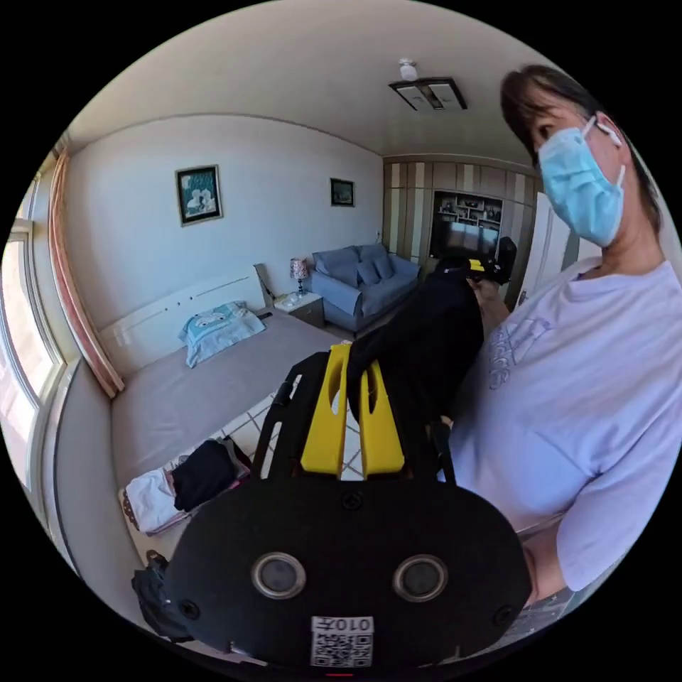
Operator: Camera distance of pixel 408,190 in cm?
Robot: 310 centimeters.
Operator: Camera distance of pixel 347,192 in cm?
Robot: 273 centimeters.
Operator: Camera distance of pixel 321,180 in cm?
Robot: 229 centimeters.
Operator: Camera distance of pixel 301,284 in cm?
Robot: 263 centimeters.
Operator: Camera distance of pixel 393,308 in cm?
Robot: 320 centimeters.
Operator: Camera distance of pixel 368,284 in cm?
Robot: 308 centimeters.
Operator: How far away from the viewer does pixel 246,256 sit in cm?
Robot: 200 centimeters.
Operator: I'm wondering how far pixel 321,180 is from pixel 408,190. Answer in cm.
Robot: 191 centimeters.
